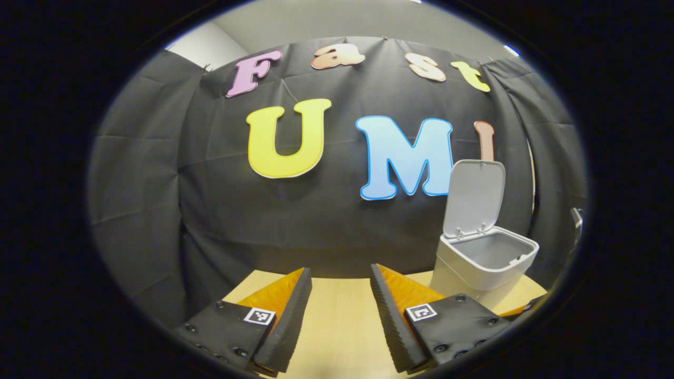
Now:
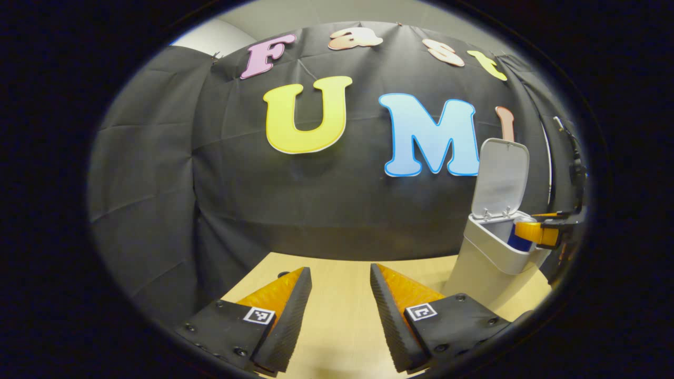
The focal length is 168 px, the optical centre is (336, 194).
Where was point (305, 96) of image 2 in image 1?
[286, 119]
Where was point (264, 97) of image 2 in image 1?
[247, 118]
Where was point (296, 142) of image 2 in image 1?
[276, 167]
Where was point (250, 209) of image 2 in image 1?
[234, 229]
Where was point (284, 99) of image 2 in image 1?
[266, 122]
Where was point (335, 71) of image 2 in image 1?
[316, 92]
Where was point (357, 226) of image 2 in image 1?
[335, 246]
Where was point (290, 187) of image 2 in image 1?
[271, 209]
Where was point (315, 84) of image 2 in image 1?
[295, 107]
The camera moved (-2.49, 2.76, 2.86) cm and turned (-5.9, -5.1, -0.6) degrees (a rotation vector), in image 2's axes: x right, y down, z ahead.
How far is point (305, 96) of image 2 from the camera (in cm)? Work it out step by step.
Match in image 1: (286, 119)
Lens distortion: too large to triangulate
Depth ~ 52.2 cm
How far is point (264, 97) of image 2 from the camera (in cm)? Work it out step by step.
Match in image 1: (247, 118)
Lens distortion: too large to triangulate
Depth ~ 54.3 cm
